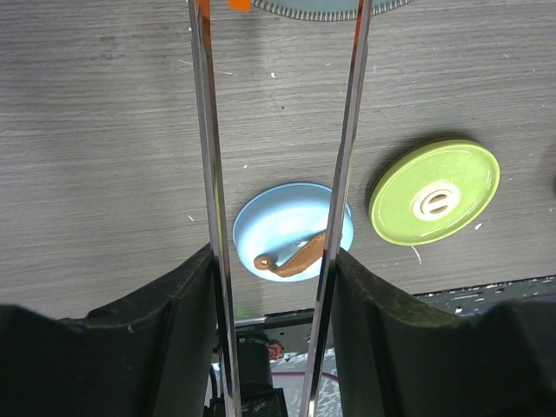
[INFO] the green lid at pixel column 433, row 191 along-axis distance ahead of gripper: 12.1 cm.
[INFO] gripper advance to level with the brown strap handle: 7.5 cm.
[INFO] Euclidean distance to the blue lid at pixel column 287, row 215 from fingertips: 12.6 cm.
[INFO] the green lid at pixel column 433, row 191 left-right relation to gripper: Right.
